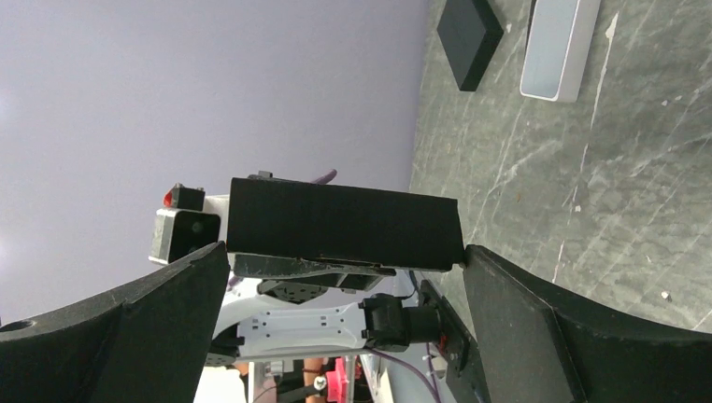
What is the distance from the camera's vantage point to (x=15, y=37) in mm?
721

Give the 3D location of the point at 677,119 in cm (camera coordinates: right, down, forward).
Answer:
(23.6, -6.0, 29.0)

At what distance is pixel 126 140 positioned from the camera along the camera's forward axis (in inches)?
31.52

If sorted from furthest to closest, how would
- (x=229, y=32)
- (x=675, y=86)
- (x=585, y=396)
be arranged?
(x=229, y=32) > (x=675, y=86) > (x=585, y=396)

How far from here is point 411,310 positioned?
0.696 meters

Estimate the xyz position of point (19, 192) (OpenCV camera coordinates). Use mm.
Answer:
(-663, -18, 799)

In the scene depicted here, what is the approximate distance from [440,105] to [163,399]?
0.703 meters

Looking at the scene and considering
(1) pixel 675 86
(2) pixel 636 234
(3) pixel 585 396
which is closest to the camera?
(3) pixel 585 396

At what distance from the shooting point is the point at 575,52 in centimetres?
37.4

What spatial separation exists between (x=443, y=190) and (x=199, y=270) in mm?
632

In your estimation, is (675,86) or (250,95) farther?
(250,95)

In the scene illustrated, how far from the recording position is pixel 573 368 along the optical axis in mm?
73

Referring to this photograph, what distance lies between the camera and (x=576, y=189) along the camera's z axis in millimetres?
391

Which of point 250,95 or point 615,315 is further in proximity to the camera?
point 250,95

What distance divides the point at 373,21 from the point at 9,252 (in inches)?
34.42

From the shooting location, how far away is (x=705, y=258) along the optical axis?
0.886ft

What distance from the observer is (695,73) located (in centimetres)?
27.7

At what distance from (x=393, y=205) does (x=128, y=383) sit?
0.090 metres

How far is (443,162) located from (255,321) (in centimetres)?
41.0

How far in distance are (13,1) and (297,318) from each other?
73.5 cm

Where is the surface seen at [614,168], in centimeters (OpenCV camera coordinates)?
(22.5, -2.9, 34.7)

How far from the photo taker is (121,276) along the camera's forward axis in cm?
88.3

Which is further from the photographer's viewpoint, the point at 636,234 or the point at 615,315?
the point at 636,234
